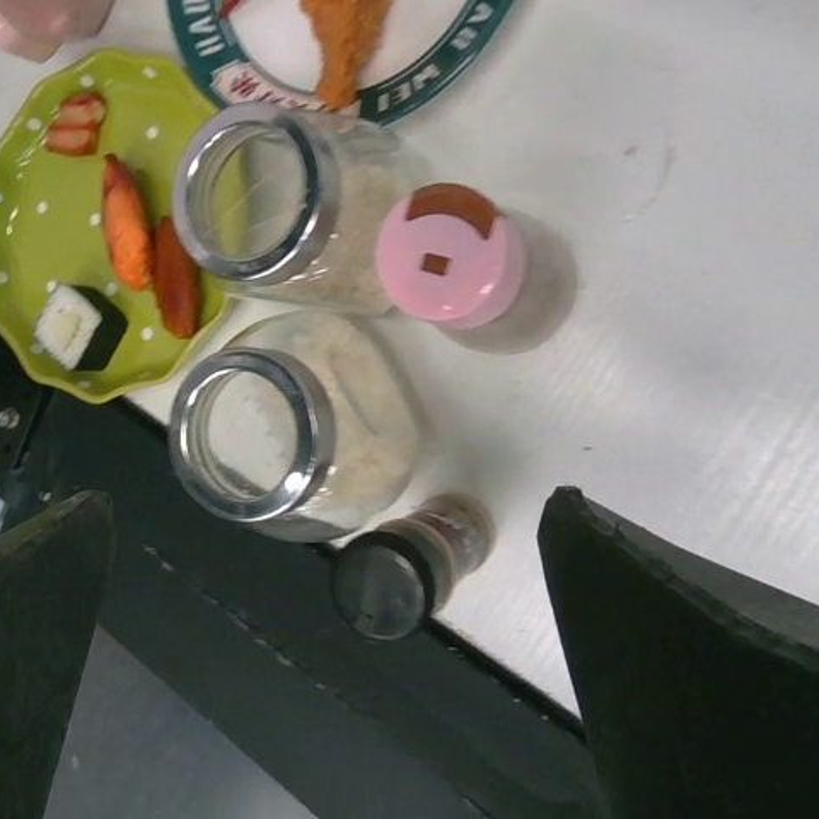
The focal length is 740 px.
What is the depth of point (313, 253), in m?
0.279
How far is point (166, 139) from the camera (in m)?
0.411
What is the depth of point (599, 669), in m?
0.118
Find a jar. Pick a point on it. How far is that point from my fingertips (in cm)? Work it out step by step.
Where the fingertips would meet: pixel (327, 504), depth ≈ 14.9 cm
Jar: pixel (294, 178), depth ≈ 27.8 cm
Forward = object depth − fingertip depth = 27.8 − 14.9 = 12.9 cm
Right of the fingertips ≈ -1.4 cm
Down from the fingertips ≈ -10.8 cm
Total distance = √(forward² + right² + down²) = √(12.9² + (-1.4)² + (-10.8)²) = 16.9 cm
